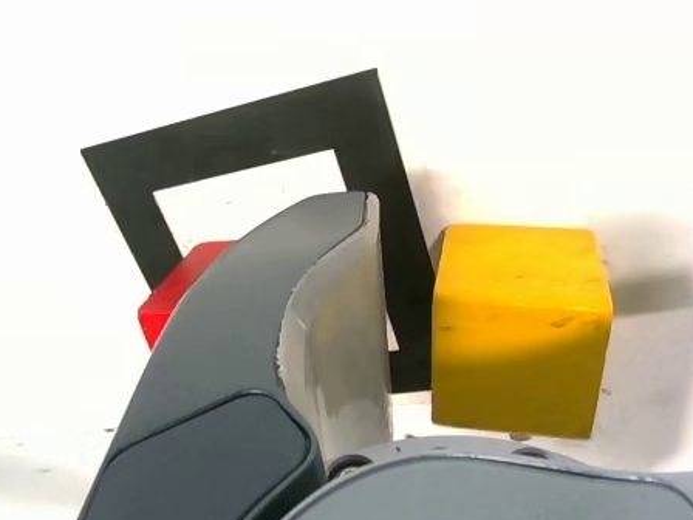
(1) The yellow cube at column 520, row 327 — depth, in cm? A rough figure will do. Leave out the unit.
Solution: 14
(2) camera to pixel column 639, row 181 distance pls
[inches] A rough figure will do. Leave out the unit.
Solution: 6
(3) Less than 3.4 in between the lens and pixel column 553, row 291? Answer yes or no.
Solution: No.
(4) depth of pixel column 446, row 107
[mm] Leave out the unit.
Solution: 155
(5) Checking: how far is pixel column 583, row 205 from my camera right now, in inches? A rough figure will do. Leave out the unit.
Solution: 6
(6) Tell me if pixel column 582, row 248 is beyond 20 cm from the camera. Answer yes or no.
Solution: No.
